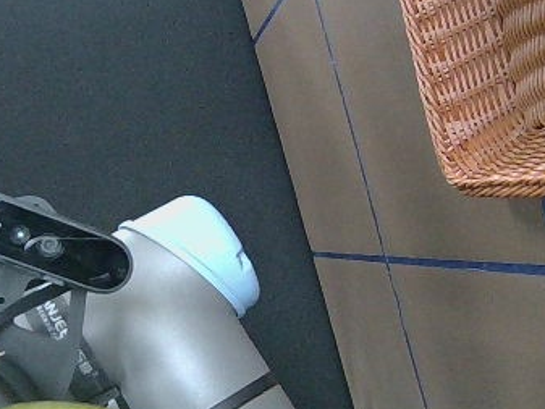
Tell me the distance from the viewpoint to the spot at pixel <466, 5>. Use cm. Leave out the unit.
58.4
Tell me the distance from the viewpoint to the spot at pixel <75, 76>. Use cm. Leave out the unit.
133.0
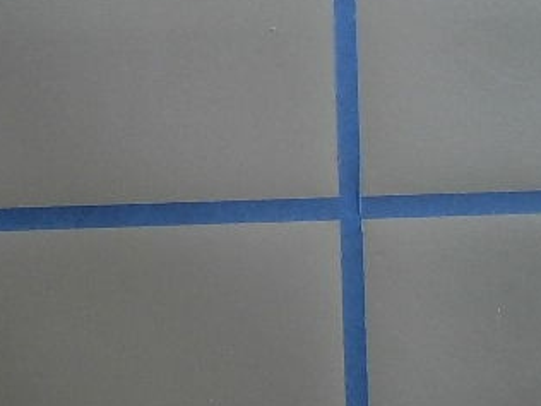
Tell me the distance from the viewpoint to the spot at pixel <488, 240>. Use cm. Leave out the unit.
35.0
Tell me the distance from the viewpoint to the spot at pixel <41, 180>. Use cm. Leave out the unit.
33.9
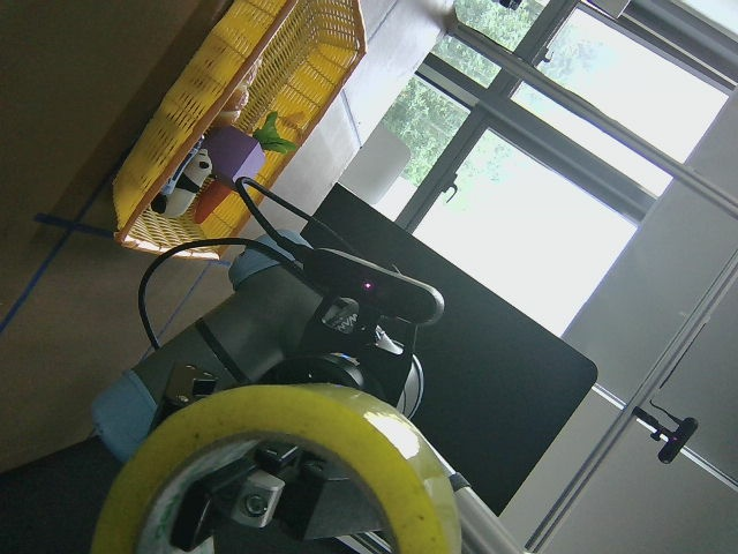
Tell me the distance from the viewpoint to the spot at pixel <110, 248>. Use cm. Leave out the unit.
67.0
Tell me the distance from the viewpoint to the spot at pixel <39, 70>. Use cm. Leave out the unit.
42.4
